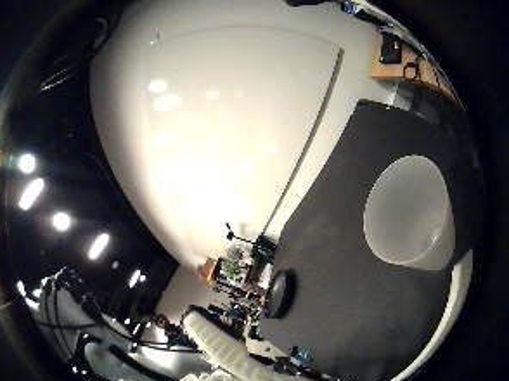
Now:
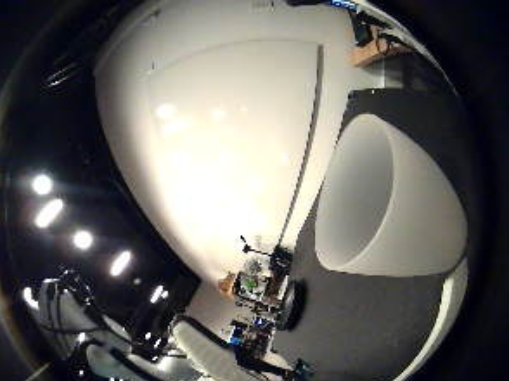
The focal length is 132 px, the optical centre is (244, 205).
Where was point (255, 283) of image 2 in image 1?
[237, 269]
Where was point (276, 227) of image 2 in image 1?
[262, 216]
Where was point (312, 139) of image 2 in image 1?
[313, 137]
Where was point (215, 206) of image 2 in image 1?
[202, 191]
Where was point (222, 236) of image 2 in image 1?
[205, 222]
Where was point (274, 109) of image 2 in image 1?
[280, 101]
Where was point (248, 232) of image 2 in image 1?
[233, 220]
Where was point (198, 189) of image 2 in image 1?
[185, 172]
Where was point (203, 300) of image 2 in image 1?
[180, 285]
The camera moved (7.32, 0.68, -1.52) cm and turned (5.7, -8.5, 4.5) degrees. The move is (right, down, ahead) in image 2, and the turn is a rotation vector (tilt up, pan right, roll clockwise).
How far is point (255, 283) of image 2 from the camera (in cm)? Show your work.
In image 1: (237, 269)
Lens distortion: too large to triangulate
Depth ~ 153.6 cm
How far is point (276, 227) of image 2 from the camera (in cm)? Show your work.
In image 1: (262, 216)
Lens distortion: small
Without the rotation = (262, 216) rotated by (-5.7, 8.5, -4.5) degrees = (284, 228)
Disparity in x = 284 - 276 = 8 px, too small to triangulate
Depth ~ 123.3 cm
